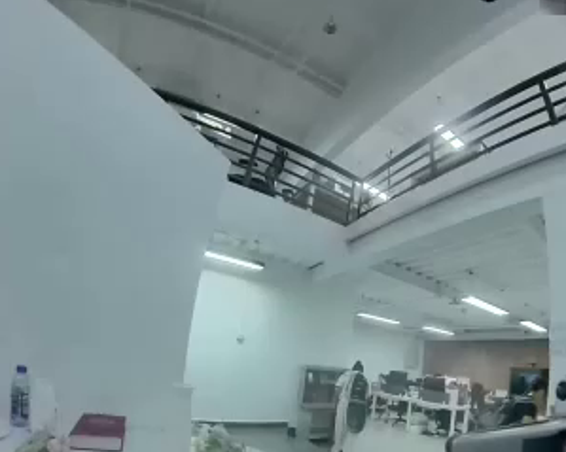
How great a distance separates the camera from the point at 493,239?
98.01 inches

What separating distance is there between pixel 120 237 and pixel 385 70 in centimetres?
411.0

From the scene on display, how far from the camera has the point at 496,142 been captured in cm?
240.9

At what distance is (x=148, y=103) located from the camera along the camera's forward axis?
1488 mm

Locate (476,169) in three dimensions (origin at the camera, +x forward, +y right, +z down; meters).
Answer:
(2.015, 1.483, -0.544)

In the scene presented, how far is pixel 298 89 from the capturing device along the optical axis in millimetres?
4883

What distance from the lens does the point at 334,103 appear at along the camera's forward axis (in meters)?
5.005

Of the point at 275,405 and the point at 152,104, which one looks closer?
the point at 152,104

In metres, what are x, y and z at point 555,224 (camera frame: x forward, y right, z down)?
(1.315, 1.644, -0.143)

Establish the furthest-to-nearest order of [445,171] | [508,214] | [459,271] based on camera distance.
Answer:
[459,271] → [445,171] → [508,214]

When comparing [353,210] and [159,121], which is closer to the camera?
[159,121]

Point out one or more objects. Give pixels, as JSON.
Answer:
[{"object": "distant flowers", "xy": [35, 451]}]

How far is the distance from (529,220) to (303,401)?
11.857 feet

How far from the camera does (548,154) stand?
1476 mm

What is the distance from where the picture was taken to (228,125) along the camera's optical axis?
13.240 ft

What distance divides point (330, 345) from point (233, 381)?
1.602m

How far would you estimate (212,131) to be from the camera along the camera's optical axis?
12.908ft

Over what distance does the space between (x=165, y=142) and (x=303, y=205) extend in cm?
239.7
